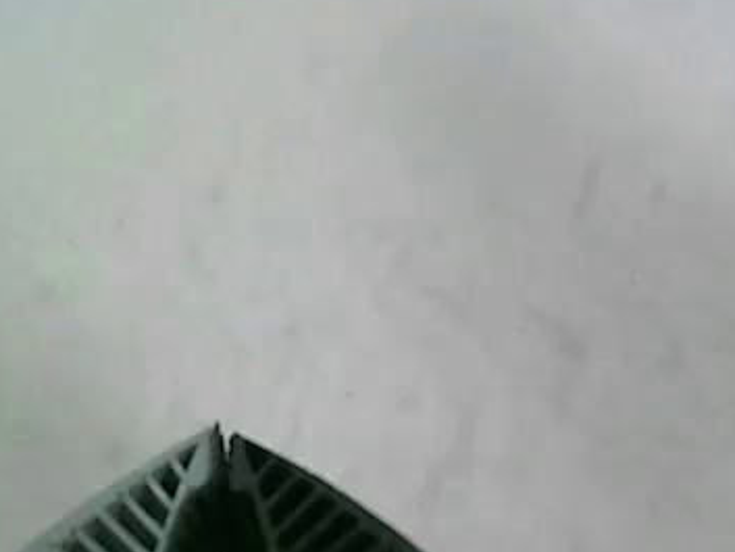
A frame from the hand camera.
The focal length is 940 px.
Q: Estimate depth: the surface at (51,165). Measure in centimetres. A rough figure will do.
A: 23
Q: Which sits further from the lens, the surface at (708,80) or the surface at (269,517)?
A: surface at (708,80)
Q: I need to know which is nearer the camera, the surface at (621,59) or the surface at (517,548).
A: surface at (517,548)
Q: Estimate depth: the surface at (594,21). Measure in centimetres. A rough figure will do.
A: 25
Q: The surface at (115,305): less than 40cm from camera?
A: Yes.
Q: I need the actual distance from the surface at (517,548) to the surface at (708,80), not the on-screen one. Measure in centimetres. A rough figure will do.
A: 12
